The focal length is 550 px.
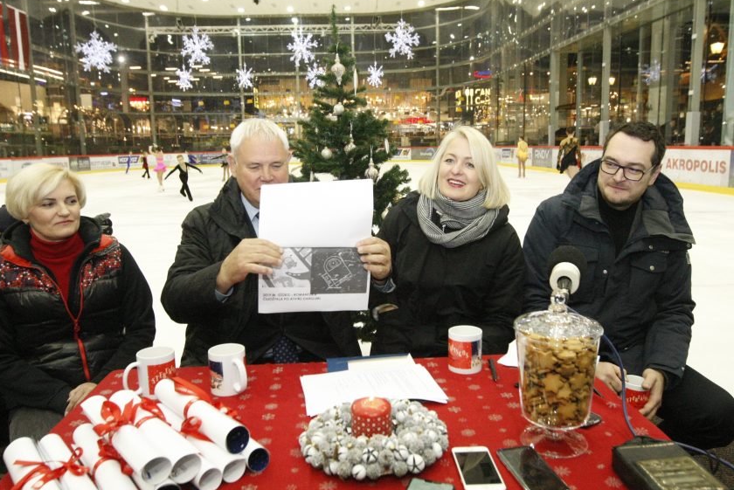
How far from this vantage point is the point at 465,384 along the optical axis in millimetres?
1338

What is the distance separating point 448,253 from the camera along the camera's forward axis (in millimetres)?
2095

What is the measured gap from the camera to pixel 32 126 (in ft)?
69.6

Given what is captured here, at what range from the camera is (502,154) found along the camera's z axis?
81.9ft

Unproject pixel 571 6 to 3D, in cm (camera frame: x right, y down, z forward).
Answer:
(715, -836, 1927)

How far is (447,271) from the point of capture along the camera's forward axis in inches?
81.5

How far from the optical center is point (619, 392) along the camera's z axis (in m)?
1.59

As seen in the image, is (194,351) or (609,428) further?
(194,351)

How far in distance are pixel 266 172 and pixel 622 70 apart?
1760 cm

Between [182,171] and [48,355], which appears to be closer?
[48,355]

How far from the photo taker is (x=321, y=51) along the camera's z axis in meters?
32.5

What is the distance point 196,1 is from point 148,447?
31487 mm

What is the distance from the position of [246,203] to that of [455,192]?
80 cm

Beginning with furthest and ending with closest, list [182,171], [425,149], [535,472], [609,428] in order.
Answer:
[425,149] > [182,171] > [609,428] > [535,472]

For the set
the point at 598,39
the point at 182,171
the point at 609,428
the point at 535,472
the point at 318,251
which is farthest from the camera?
the point at 598,39

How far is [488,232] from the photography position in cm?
205

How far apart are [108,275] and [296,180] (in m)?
0.87

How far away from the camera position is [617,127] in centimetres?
203

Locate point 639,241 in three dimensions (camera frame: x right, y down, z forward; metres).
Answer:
(0.95, -0.01, 1.91)

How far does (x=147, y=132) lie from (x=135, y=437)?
109ft

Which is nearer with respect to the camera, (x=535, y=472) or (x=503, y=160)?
(x=535, y=472)

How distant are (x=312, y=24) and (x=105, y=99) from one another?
11.4m

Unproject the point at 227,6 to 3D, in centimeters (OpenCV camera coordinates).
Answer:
(-744, -1274, 2967)
